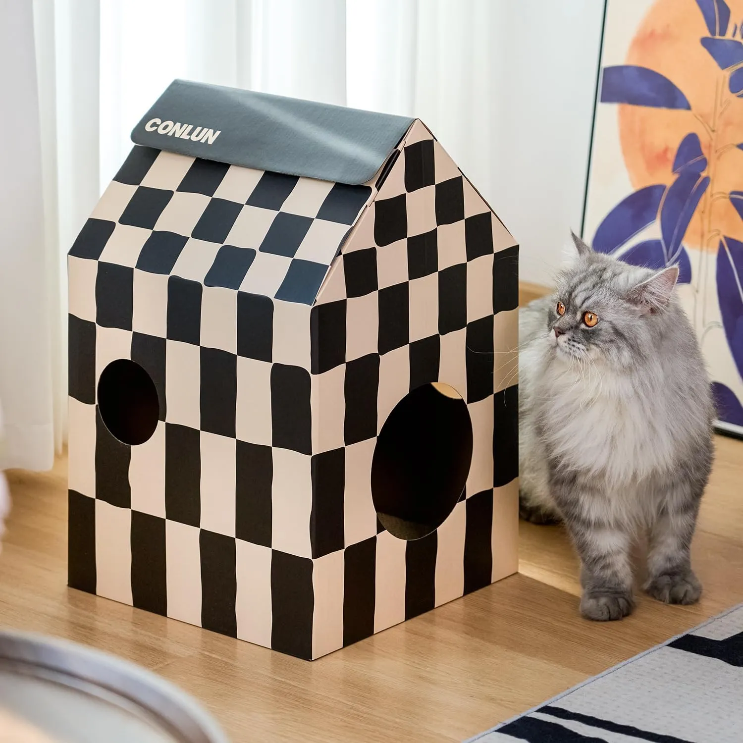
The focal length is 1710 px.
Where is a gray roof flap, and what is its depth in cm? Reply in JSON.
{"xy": [270, 132], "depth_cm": 172.8}
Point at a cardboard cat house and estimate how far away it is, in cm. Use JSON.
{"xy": [291, 375], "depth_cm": 163.1}
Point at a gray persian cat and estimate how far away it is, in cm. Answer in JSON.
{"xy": [616, 428], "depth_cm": 175.4}
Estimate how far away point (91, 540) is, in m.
1.804
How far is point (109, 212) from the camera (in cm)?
175.7
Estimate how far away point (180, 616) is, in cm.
176.5
